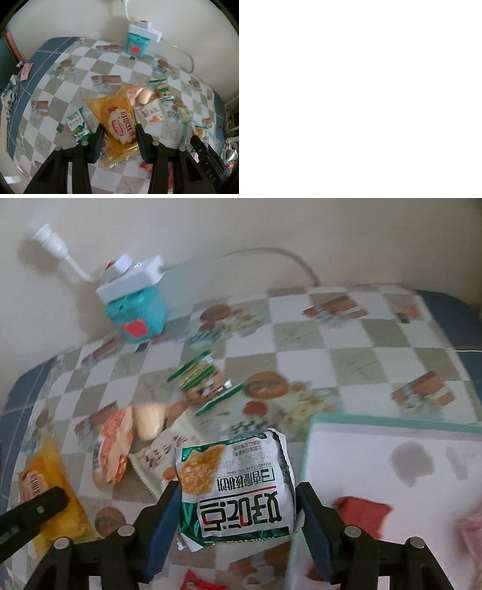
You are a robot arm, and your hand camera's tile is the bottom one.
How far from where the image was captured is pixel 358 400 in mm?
233

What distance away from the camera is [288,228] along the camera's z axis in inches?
11.58

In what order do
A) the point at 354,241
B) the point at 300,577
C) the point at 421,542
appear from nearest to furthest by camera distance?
the point at 421,542, the point at 300,577, the point at 354,241

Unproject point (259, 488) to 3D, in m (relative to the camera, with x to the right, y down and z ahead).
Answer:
(0.009, 0.042, 0.099)

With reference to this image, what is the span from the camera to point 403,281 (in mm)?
338

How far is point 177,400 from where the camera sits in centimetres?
28.2

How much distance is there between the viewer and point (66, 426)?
1.006 feet

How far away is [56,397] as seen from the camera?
0.361 metres

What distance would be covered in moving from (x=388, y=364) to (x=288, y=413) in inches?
5.87

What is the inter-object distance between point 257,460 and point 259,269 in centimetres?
34.8

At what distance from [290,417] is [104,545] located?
0.210m

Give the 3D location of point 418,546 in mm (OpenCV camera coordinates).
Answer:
(64, 50, 50)

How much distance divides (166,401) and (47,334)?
0.428m

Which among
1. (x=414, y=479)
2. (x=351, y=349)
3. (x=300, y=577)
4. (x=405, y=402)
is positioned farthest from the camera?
(x=351, y=349)

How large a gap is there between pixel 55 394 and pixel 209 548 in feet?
1.403

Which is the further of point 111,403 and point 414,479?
point 111,403

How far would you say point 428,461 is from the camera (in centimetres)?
17.4

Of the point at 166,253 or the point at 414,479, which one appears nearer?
the point at 414,479

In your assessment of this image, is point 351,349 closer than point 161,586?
No

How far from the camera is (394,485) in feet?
0.564

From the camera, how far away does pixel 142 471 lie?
21.9cm

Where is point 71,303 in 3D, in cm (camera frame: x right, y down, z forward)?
(-34.7, -20.3, 36.3)

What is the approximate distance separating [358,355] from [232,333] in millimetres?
178
